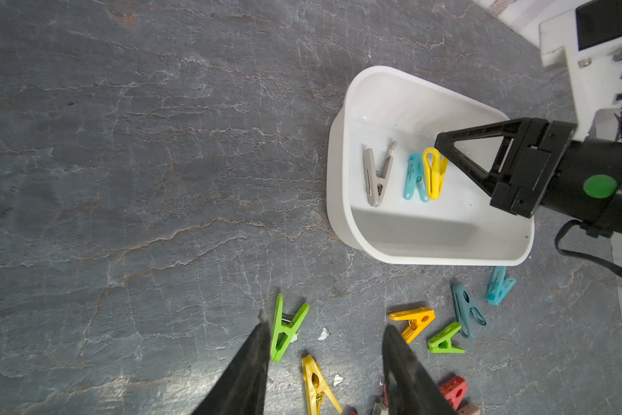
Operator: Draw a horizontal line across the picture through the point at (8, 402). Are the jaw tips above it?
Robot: yes
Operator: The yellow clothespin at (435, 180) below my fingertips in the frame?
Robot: no
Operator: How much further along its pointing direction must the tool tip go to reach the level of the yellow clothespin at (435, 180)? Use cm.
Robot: 18.6
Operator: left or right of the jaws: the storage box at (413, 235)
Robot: right
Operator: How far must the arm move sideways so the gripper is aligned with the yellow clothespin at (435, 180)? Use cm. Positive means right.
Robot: +12.5
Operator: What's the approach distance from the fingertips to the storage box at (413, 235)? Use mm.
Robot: 168
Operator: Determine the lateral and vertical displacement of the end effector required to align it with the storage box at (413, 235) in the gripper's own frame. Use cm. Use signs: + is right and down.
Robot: (+10.4, +7.3)
